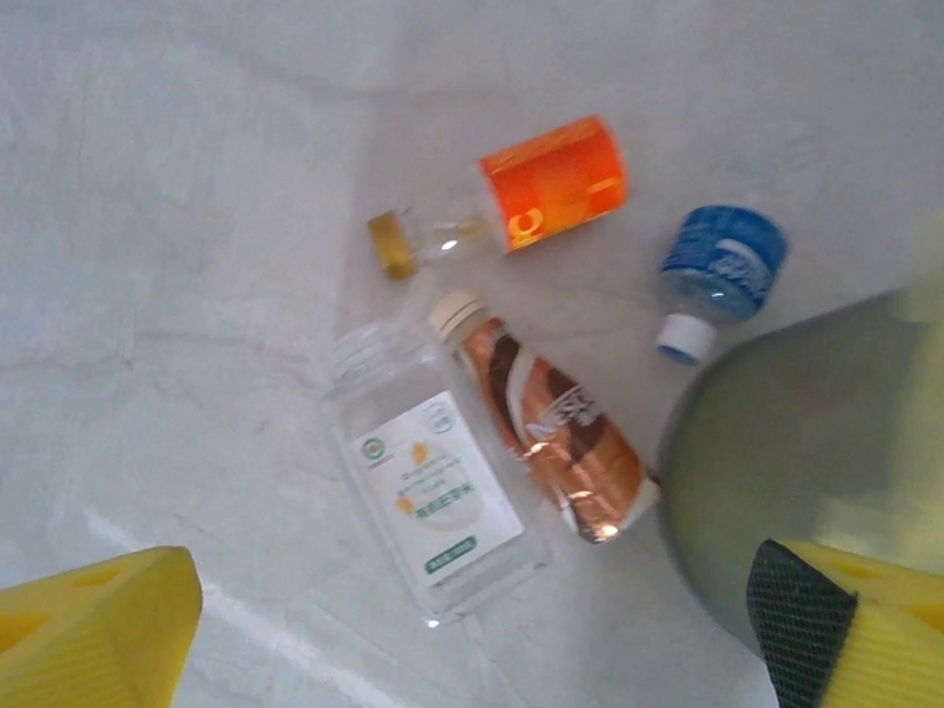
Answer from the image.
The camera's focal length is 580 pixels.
sideways offset the white cap near [686, 337] vs gripper right: 12.7 cm
sideways offset the white-and-green label near [435, 494] vs gripper left: 1.8 cm
sideways offset the large round grey-green bin near [797, 428] vs gripper right: 13.5 cm
